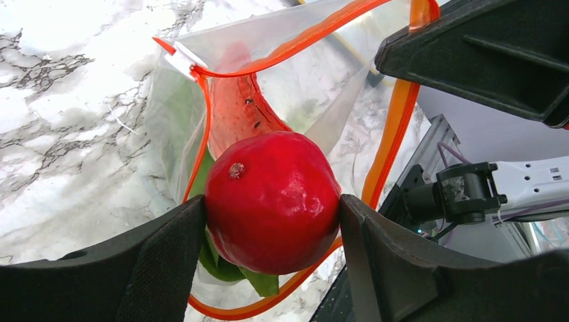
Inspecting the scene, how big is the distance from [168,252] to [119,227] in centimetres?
20.2

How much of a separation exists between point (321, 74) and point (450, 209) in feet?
0.98

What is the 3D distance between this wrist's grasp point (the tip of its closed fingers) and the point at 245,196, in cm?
2.7

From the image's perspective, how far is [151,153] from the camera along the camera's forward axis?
0.30 metres

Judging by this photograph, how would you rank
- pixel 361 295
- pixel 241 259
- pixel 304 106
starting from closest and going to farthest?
pixel 361 295, pixel 241 259, pixel 304 106

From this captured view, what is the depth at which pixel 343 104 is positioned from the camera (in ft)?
1.62

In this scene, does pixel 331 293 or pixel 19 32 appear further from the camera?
pixel 331 293

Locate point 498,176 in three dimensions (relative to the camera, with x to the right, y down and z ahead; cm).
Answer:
(29.5, 1.6, 40.2)

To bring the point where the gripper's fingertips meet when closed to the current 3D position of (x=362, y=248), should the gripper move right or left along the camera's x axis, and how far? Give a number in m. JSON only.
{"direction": "right", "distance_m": 0.036}

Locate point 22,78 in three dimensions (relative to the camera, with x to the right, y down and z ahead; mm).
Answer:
(-235, -77, 256)

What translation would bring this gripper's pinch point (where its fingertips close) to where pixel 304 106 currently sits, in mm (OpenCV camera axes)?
(35, -110, 307)

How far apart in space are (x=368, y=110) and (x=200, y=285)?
1.386 feet

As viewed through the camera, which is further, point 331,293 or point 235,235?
point 331,293

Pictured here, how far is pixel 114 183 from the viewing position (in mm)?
273

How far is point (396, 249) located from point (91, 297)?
0.241 feet

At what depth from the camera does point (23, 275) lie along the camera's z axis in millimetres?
45

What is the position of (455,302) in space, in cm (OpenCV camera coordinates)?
(3.1, 2.6, 5.4)

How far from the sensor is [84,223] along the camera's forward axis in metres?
0.25

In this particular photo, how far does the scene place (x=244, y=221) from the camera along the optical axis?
0.409ft

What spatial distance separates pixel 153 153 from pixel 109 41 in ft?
0.43

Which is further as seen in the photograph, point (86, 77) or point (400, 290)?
point (86, 77)

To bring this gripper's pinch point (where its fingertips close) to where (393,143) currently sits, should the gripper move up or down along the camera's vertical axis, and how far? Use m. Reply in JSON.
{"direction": "up", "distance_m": 0.030}

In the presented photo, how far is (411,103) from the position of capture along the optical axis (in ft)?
0.49

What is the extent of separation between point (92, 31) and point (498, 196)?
53.7cm

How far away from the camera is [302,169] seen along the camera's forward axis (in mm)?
130

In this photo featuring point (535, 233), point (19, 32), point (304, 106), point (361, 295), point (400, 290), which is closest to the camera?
point (400, 290)

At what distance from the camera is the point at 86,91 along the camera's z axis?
282 millimetres
